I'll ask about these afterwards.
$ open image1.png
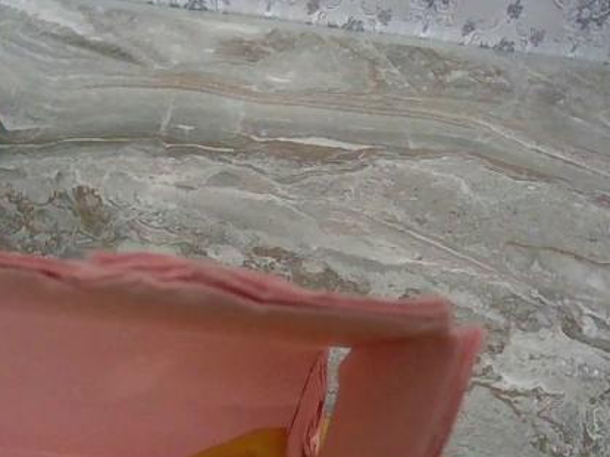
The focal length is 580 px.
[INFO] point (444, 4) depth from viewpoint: 410 millimeters
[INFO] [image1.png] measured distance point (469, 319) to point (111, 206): 172 millimeters
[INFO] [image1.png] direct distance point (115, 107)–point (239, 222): 104 millimeters
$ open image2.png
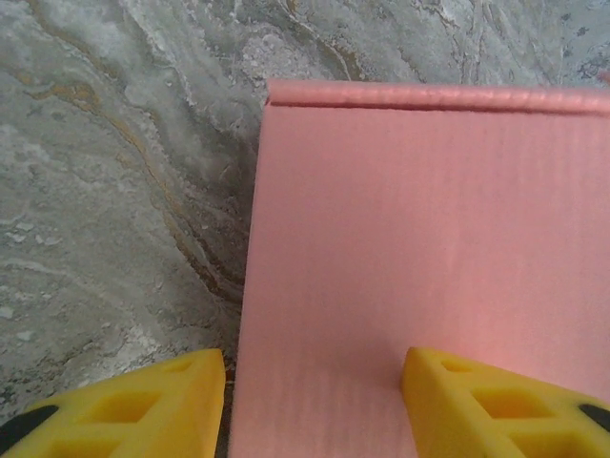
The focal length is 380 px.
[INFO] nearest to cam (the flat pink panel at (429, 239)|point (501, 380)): Point (501, 380)
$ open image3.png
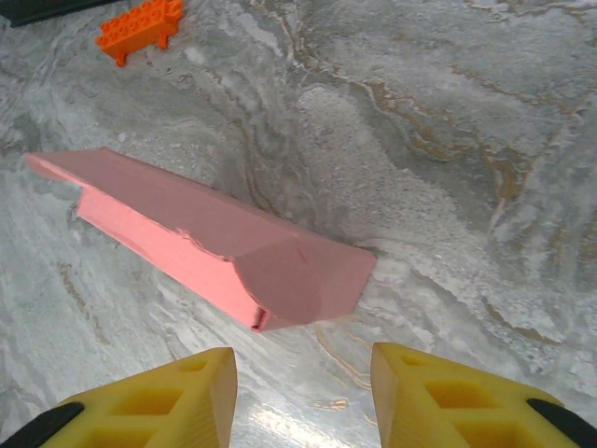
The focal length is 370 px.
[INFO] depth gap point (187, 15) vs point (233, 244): 238 millimeters
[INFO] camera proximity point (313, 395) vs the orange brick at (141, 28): Point (313, 395)
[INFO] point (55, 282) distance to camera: 389 millimeters
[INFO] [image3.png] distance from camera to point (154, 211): 144 millimeters
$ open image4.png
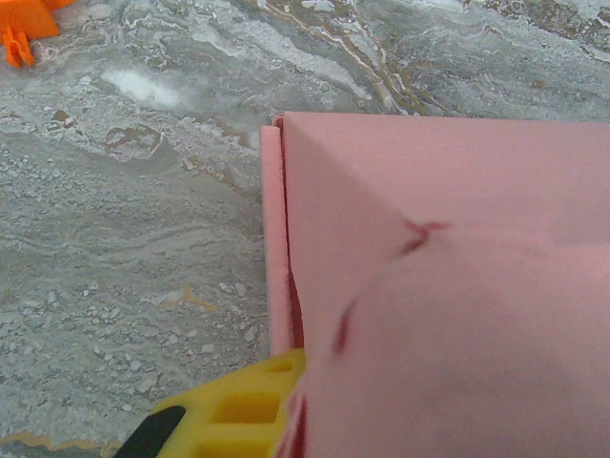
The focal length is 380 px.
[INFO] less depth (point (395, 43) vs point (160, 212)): Point (160, 212)
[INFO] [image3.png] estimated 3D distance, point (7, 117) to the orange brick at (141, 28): 292 millimeters
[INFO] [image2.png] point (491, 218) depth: 101 millimeters
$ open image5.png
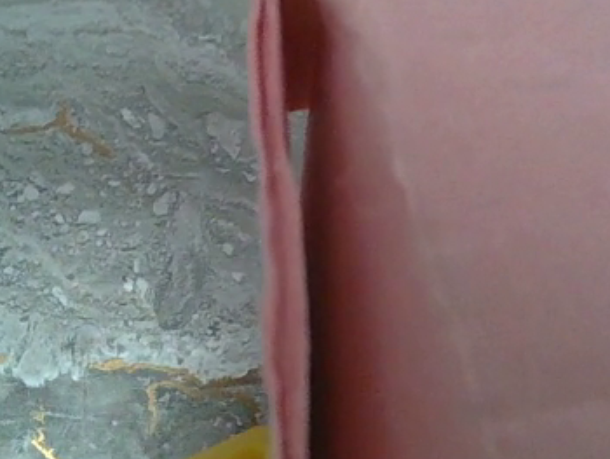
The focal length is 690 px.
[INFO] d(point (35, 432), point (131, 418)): 20 millimeters
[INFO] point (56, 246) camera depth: 141 millimeters
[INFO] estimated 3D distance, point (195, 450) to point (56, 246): 58 millimeters
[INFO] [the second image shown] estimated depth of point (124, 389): 71 millimeters
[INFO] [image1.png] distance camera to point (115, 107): 312 millimeters
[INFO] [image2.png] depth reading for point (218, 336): 123 millimeters
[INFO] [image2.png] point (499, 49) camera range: 321 millimeters
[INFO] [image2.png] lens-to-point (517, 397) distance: 69 millimeters
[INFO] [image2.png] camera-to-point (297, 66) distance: 150 millimeters
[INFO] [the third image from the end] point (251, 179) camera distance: 290 millimeters
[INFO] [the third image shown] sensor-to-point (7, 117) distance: 509 millimeters
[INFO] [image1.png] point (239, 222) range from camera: 272 millimeters
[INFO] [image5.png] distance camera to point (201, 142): 152 millimeters
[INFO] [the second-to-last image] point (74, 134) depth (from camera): 149 millimeters
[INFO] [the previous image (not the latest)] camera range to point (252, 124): 163 millimeters
